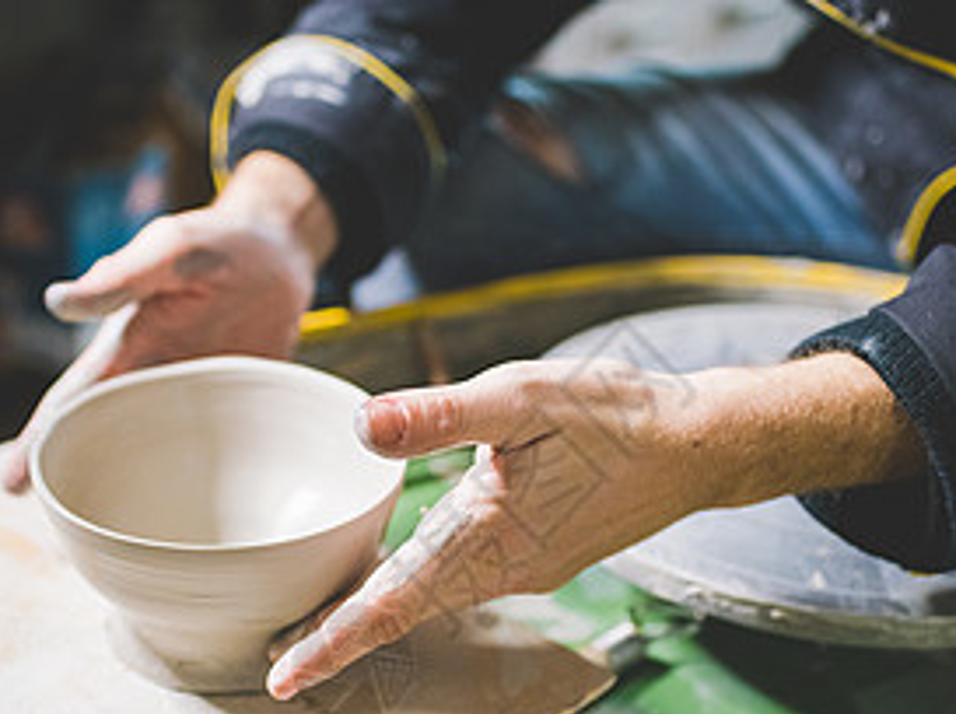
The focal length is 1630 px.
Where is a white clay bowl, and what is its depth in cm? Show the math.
Pixel: (215, 509)
Edge pixels: (64, 547), (400, 463)
Apparent span = sqrt((400 - 64)^2 + (547 - 463)^2) = 346 px
Real span ≈ 14.1 cm
Distance from the camera = focal length * real span / apparent span = 1630 * 14.1 / 346 = 66.4 cm
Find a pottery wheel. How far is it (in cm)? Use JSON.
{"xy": [821, 561], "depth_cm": 67.0}
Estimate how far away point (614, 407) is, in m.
0.589
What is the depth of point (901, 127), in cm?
84.8
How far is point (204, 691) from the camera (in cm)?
61.2
